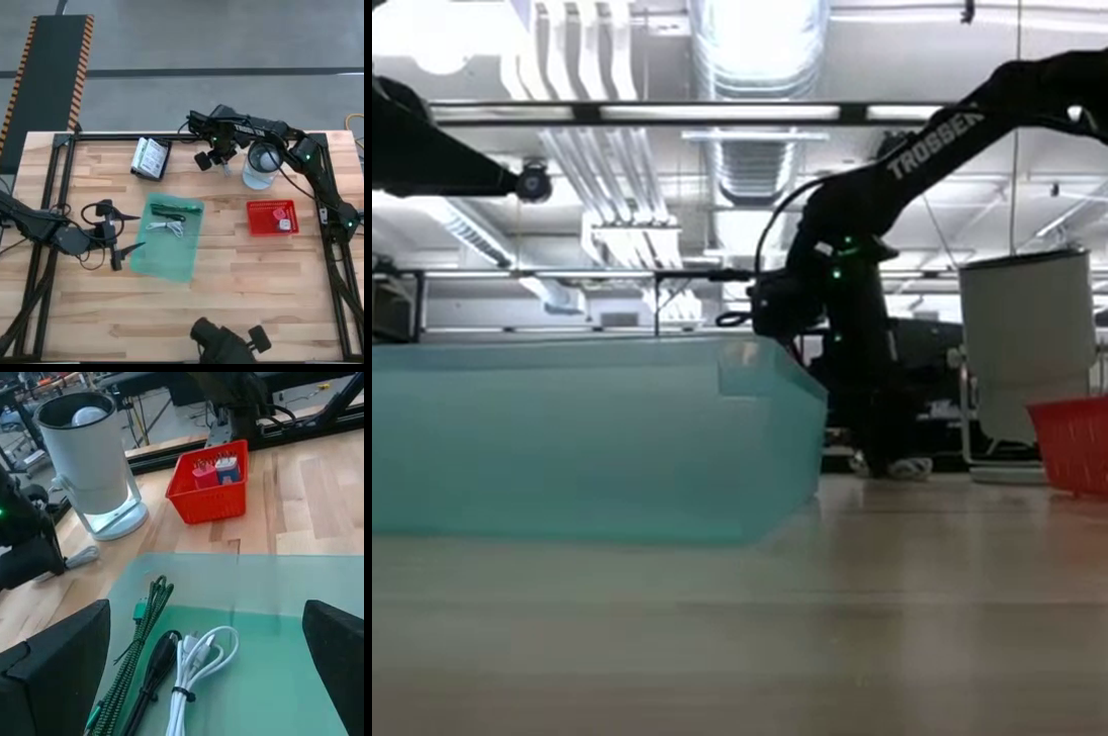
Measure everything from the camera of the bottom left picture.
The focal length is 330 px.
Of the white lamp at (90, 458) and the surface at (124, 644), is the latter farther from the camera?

no

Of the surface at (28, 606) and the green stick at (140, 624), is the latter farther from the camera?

no

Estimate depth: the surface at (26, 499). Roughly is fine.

40 cm

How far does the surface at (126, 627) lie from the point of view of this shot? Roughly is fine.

34 cm

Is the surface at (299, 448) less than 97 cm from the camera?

yes

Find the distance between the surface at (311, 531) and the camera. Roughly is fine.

39 cm

